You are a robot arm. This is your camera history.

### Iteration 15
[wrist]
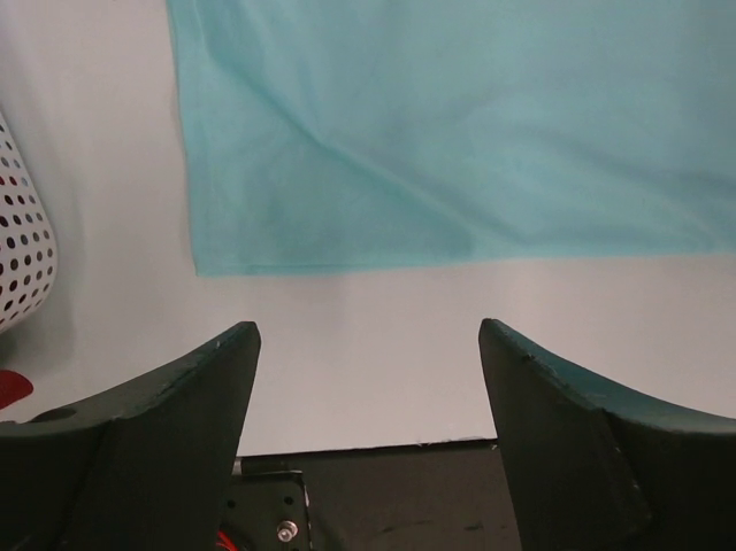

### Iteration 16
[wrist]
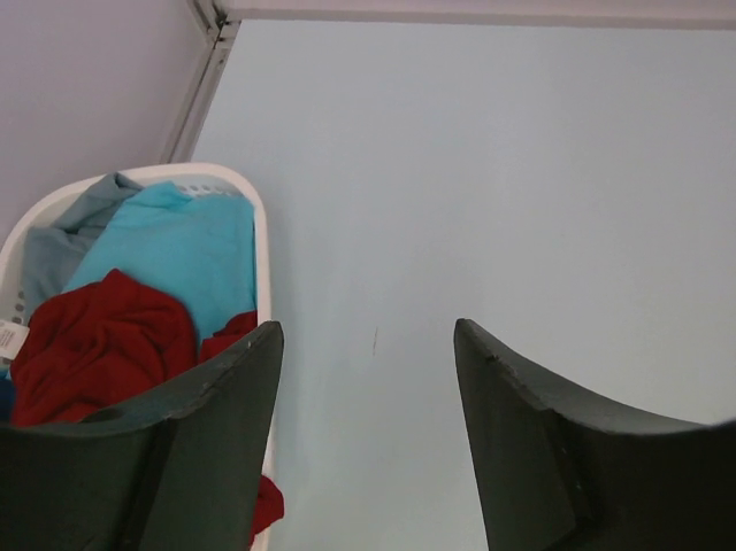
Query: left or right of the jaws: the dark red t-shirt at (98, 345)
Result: left
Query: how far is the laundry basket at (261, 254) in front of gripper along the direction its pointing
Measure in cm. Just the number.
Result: 15.3
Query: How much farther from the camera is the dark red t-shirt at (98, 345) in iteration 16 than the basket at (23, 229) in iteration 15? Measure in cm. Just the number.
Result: 8.2
